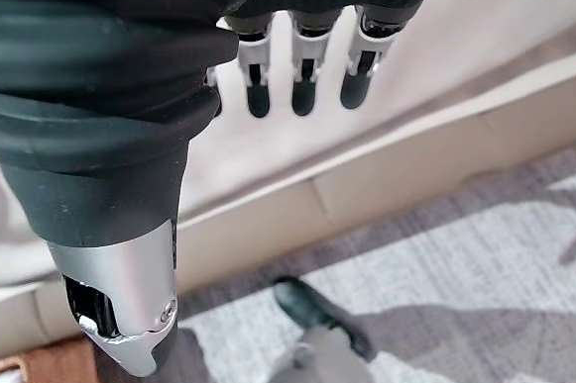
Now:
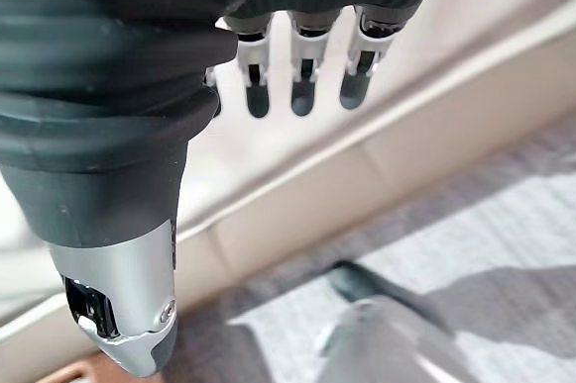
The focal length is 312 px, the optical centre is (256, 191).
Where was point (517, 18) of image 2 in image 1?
[454, 92]
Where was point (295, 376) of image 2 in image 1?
[230, 380]
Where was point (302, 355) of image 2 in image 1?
[240, 361]
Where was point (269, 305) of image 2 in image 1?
[215, 311]
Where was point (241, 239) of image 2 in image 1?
[191, 254]
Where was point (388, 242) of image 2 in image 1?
[330, 263]
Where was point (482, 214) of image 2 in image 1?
[415, 247]
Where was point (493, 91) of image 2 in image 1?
[428, 150]
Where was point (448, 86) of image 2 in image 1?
[391, 140]
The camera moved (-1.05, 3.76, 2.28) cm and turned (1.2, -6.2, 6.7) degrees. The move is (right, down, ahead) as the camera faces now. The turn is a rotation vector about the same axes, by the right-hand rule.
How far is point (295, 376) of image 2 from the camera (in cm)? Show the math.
Same point in image 1: (230, 380)
Lens distortion: small
Corrected for the turn = (230, 380) rotated by (-1.2, 6.2, -6.7) degrees = (287, 389)
Disparity in y = 389 - 376 = 13 px
Pixels from centre = 389 - 191 = 198 px
Depth = (focal length * move down - pixels from centre * move ahead) / disparity = (312 * 3.76 - 198 * 2.28) / 13 = (1173.12 - 451.44) / 13 = 721.68 / 13 = 55.5 cm
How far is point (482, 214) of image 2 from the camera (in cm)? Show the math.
Same point in image 1: (415, 247)
Lens distortion: small
Corrected for the turn = (415, 247) rotated by (-1.2, 6.2, -6.7) degrees = (467, 235)
Disparity in y = 235 - 214 = 21 px
Pixels from centre = 235 - 191 = 44 px
Depth = (focal length * move down - pixels from centre * move ahead) / disparity = (312 * 3.76 - 44 * 2.28) / 21 = (1173.12 - 100.32) / 21 = 1072.8 / 21 = 51.1 cm
